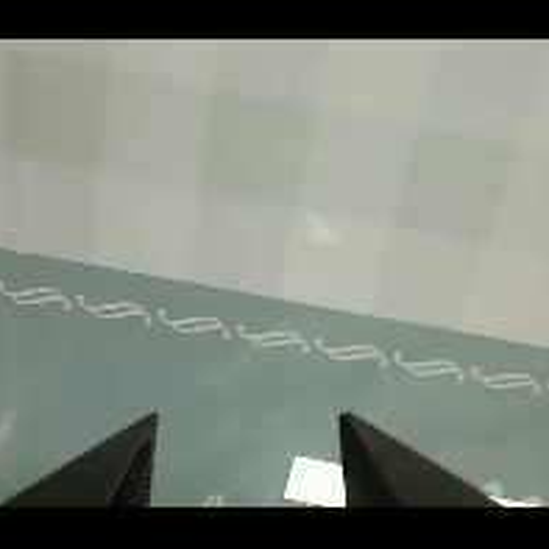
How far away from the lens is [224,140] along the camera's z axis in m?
0.258

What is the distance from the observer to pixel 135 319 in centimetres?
28.5

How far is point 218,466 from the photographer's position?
0.309 m

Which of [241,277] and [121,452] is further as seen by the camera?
[241,277]

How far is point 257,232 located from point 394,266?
0.197ft

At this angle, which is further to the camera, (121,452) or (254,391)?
(254,391)

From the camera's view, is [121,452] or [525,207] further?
[525,207]

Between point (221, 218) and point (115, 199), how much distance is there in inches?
1.77

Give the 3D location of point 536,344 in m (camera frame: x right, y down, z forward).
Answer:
(0.116, 0.031, 0.288)

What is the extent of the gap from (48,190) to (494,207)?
0.184 metres

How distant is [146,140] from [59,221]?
0.170 ft

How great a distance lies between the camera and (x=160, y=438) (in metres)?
0.305

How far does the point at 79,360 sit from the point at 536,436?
0.216 m

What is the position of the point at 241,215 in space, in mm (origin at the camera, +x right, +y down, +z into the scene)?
(-14, -25, 269)

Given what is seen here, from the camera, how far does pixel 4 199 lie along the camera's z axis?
26.6cm

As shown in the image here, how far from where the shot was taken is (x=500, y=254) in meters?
0.275

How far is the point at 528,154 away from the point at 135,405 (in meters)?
0.203

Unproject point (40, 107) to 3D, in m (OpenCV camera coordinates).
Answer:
(-0.093, -0.066, 0.254)

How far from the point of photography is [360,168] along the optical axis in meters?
0.262

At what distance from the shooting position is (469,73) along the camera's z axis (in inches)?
9.89

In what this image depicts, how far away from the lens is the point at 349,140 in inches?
10.18
